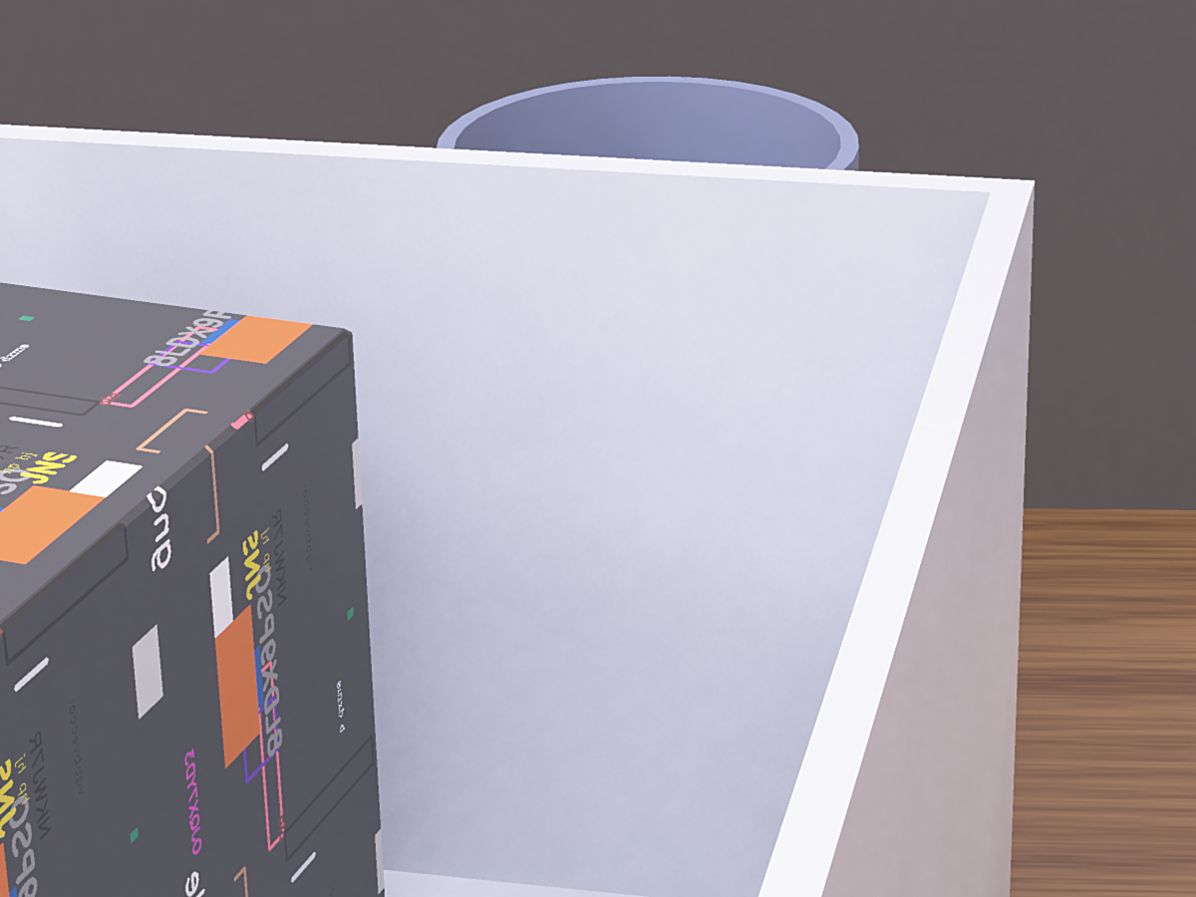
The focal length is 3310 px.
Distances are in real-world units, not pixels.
- the point at 1021,669 → the point at 725,591 length: 110 mm
- the point at 656,842 → the point at 701,153 length: 148 mm
- the point at 860,848 → the point at 801,479 length: 161 mm
- the point at 1021,669 z-depth: 574 mm
- the point at 701,153 distance from viewpoint: 596 mm
- nearer of the point at 55,673 and the point at 656,842: the point at 55,673
- the point at 860,848 or the point at 725,591 in front: the point at 860,848
